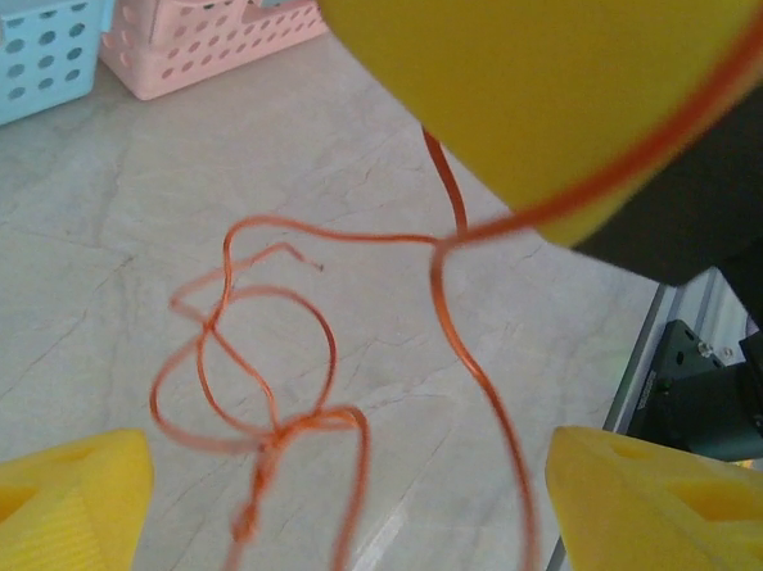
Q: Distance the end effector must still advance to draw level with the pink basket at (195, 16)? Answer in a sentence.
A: The forward distance from the fingertips along the gripper's axis to the pink basket at (195, 16) is 219 millimetres.
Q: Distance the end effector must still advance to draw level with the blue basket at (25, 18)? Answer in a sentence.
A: The forward distance from the fingertips along the gripper's axis to the blue basket at (25, 18) is 161 millimetres.
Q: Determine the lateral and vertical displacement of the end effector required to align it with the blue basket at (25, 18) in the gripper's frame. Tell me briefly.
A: Move 132 millimetres left and 73 millimetres up.
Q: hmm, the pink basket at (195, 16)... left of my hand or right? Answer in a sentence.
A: Relative to the end effector, the pink basket at (195, 16) falls on the left.
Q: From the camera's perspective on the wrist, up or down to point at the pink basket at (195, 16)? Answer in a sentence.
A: In this camera frame, the fingers aim at the pink basket at (195, 16) once they move up.
